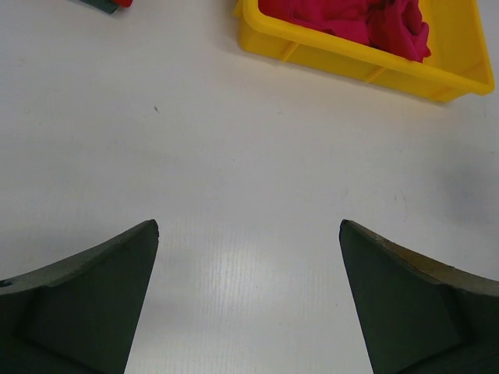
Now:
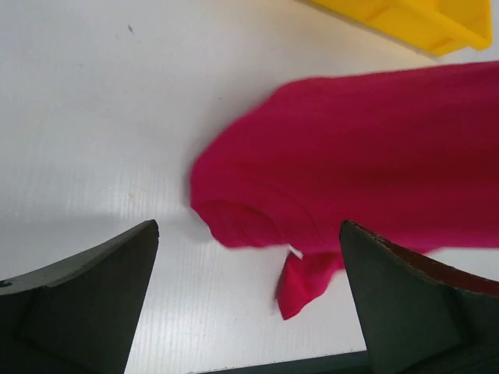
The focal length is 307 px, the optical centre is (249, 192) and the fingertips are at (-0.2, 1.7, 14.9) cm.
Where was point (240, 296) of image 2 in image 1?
[258, 346]
